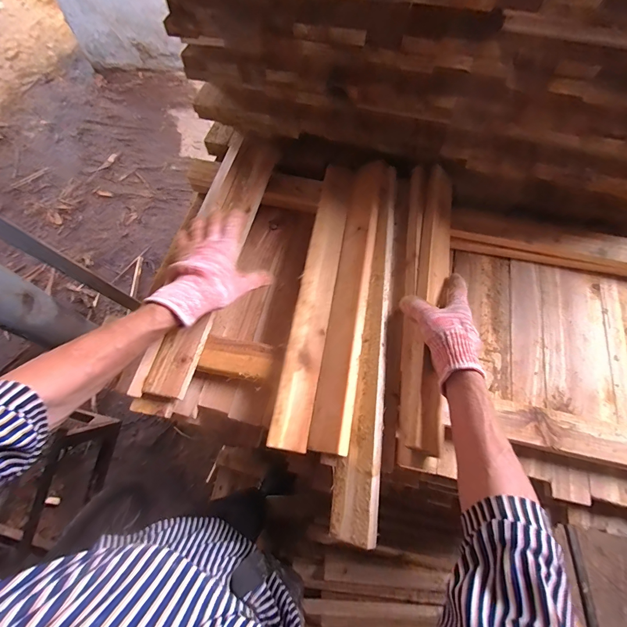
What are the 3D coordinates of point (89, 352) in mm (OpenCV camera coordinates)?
(-228, 40, 339)

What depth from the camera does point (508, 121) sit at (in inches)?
20.88

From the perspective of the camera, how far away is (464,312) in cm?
43.4

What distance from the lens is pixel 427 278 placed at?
1.599ft

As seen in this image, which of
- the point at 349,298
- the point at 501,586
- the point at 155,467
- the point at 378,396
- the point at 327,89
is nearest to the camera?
the point at 501,586

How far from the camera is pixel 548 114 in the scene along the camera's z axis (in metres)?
0.511

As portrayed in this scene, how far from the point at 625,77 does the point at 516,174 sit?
0.175 metres

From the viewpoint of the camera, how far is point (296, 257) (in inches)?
24.14

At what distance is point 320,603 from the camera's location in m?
0.895

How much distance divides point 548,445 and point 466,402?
0.198 m

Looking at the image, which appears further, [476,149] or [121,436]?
[121,436]

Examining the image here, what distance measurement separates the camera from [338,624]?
917mm

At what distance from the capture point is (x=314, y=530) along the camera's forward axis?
2.963 ft

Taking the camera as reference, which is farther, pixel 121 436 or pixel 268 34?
pixel 121 436

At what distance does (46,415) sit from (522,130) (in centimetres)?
75.2

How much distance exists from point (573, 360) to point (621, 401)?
85 millimetres

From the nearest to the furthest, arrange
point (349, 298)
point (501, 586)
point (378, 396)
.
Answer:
1. point (501, 586)
2. point (378, 396)
3. point (349, 298)

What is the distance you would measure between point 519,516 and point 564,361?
0.360 m

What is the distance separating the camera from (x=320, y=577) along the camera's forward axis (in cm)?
85.8

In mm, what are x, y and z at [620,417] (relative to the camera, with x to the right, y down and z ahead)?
(463, 157, 501)

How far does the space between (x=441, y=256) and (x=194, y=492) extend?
6.358ft

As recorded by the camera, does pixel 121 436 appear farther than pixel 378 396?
Yes

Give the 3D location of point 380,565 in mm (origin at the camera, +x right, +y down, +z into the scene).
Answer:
(170, 637, 841)
